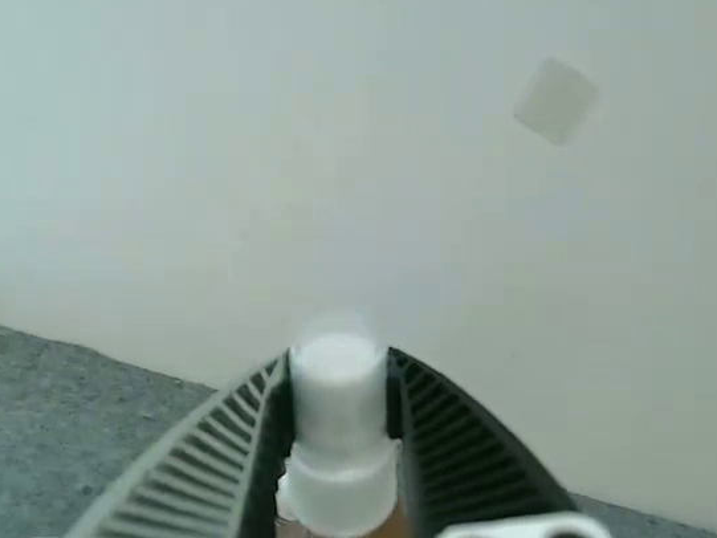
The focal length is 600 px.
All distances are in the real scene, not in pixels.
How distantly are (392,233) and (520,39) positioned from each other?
0.179 meters

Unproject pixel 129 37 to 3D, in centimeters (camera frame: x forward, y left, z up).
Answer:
(45.3, 17.1, 17.2)

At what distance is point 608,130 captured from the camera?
0.468 metres

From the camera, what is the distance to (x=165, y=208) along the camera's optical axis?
50.7 cm

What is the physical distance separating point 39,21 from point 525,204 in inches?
15.69

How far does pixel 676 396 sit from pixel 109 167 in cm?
55.7

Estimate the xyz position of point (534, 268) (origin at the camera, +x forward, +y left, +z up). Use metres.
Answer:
(0.515, -0.153, 0.001)

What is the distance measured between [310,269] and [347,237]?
45mm

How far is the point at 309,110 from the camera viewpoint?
1.533 ft

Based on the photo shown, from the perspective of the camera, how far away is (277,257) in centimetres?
52.0

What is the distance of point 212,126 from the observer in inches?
18.80

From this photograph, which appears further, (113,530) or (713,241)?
(713,241)

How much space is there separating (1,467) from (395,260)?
31.4cm

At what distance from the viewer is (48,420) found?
411 mm

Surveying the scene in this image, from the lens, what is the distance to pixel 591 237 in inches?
19.97

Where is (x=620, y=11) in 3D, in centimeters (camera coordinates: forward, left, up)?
(42.4, -18.8, 18.4)

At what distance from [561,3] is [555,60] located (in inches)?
1.56

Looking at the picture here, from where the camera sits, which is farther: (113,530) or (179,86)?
(179,86)

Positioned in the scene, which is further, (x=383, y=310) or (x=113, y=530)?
(x=383, y=310)

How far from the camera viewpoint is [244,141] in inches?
18.91

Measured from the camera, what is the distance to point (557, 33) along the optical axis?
43.8 cm
